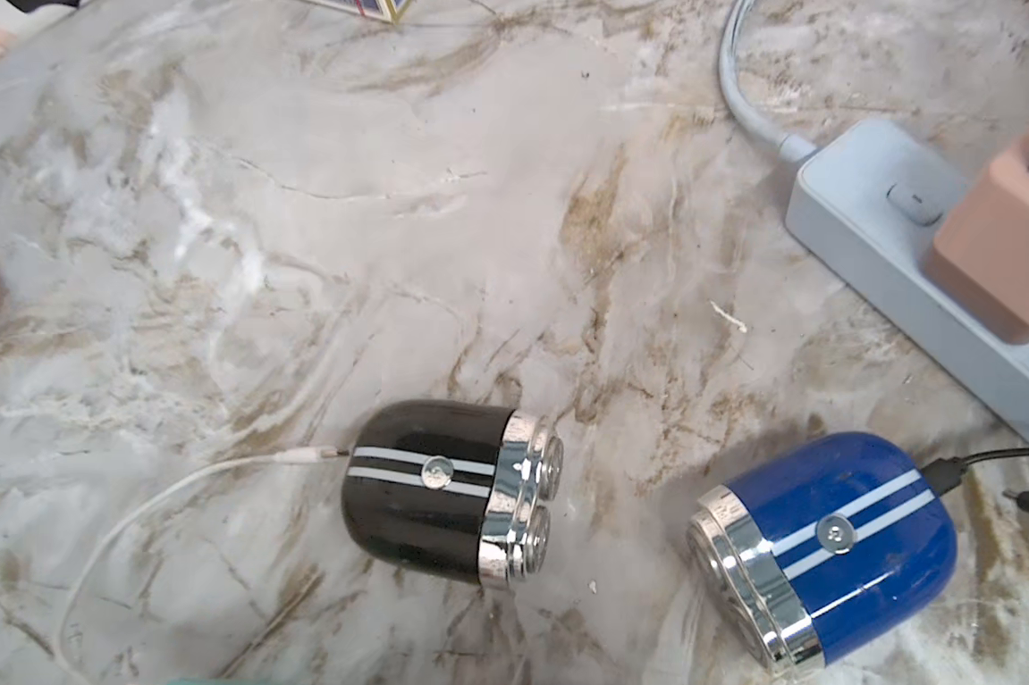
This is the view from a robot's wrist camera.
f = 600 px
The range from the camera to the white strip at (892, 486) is 176 millimeters.
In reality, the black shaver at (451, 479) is 66 millimeters wide.
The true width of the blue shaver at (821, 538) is 68 millimeters.
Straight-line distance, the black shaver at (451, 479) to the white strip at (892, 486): 131 millimeters.
